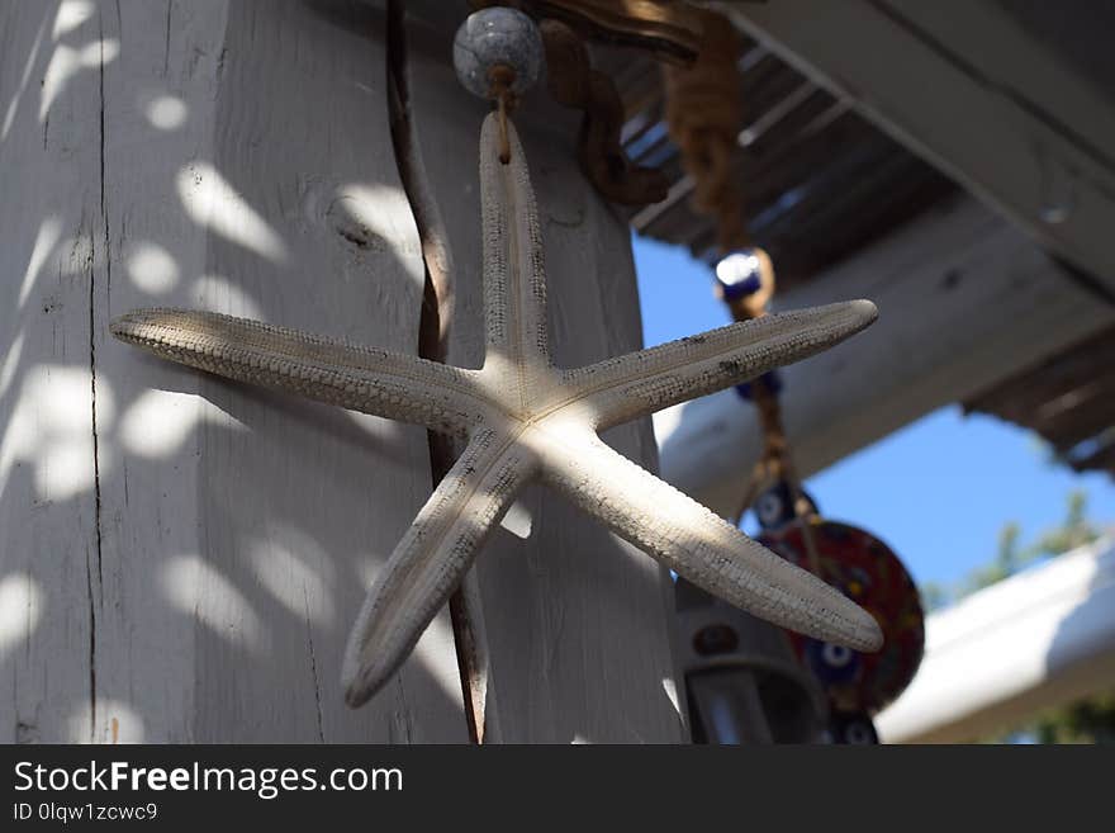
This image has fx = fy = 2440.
Less than 9 in between the lens and the white starfish?
Options: No | Yes
No
How far is the red ceramic ornament from where the picture was taken?
Options: 110 in | 58 in | 31 in | 208 in
31 in
Which is further into the scene, the surface at (815, 264) or the surface at (497, 69)?
Options: the surface at (815, 264) | the surface at (497, 69)
the surface at (815, 264)
Looking at this photo, what's the depth of the surface at (10, 657)?
Options: 42 in | 89 in | 20 in
20 in
Let me know the depth of the surface at (191, 547).
Options: 20 in | 11 in
20 in
